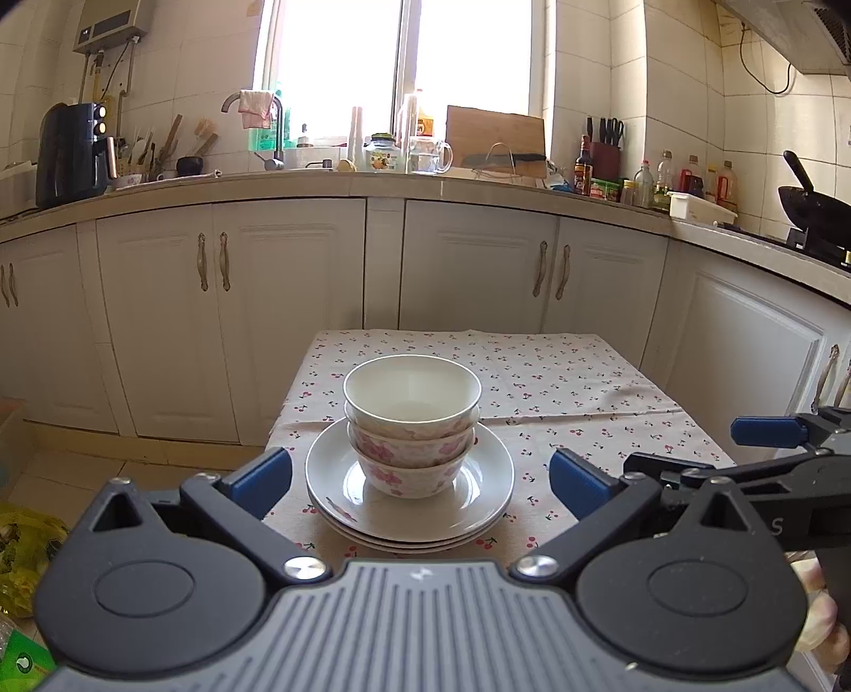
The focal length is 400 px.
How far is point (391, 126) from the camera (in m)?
1.26
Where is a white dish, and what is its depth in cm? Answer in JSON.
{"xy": [400, 397], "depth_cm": 35.5}
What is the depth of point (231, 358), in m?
0.95
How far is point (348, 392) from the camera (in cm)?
30.6
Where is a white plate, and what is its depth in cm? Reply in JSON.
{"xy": [456, 512], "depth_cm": 30.8}
